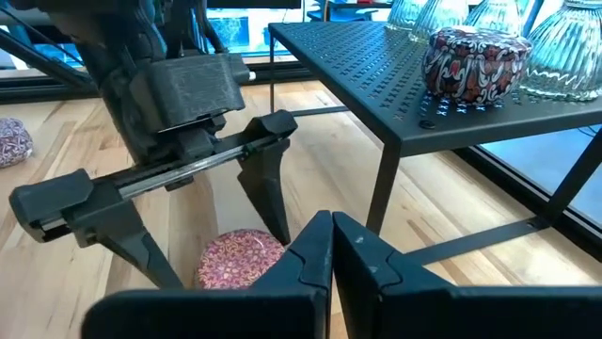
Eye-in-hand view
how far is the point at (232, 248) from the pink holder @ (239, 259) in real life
Approximately 1.1 cm.
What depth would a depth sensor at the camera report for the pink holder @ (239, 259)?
Approximately 21.3 cm.
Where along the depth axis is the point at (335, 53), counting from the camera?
Approximately 29.7 cm.
